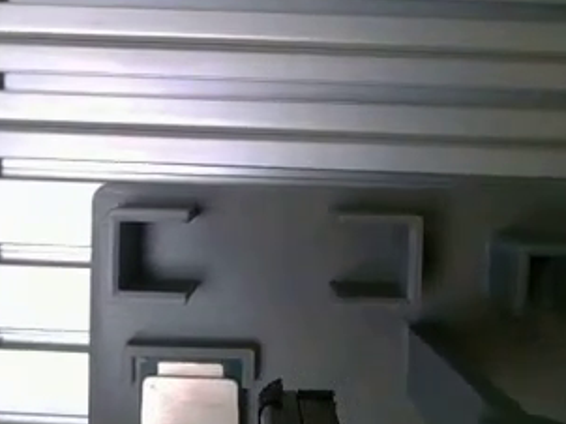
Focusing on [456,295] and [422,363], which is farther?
[456,295]

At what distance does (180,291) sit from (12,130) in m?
0.113

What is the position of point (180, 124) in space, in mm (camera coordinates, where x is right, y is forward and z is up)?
(-47, 336, 40)

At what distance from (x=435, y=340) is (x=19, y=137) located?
0.206 m

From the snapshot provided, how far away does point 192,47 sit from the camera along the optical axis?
1.094ft

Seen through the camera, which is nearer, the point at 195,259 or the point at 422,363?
the point at 422,363

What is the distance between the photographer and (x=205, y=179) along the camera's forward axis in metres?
0.337

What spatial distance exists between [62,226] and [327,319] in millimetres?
128

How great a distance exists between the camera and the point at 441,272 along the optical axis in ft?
1.107

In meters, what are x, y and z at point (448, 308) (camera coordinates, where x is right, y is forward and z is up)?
(0.074, 0.339, -0.043)

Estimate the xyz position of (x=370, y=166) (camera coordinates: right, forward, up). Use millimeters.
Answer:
(39, 340, 21)

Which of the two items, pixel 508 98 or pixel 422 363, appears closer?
pixel 422 363

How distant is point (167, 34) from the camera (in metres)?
0.333

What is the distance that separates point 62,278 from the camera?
33.7 cm

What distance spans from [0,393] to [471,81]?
260 mm

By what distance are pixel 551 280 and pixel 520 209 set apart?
0.036 metres

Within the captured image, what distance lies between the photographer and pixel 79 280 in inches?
13.28

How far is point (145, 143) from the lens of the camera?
0.335 meters

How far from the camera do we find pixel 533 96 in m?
0.341

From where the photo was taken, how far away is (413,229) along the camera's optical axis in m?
0.296

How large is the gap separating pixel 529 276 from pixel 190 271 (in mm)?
148
